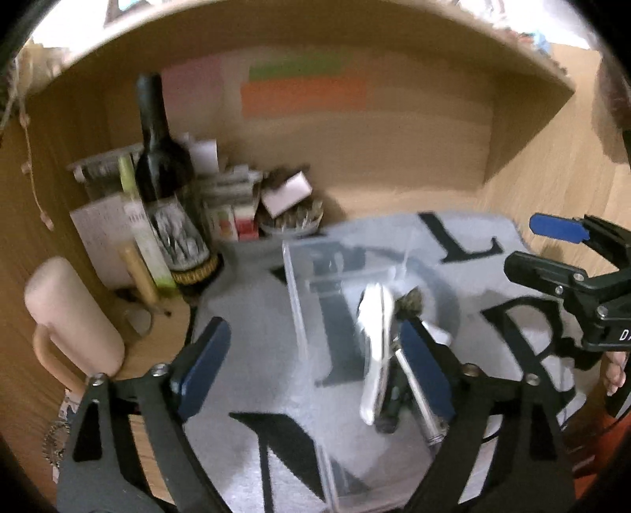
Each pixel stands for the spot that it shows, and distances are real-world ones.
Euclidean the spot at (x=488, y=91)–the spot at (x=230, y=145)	0.550 m
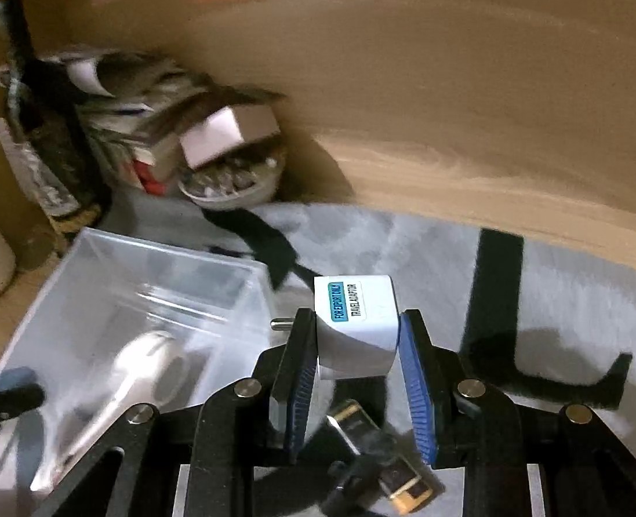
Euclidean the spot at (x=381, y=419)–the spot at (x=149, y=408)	0.172 m
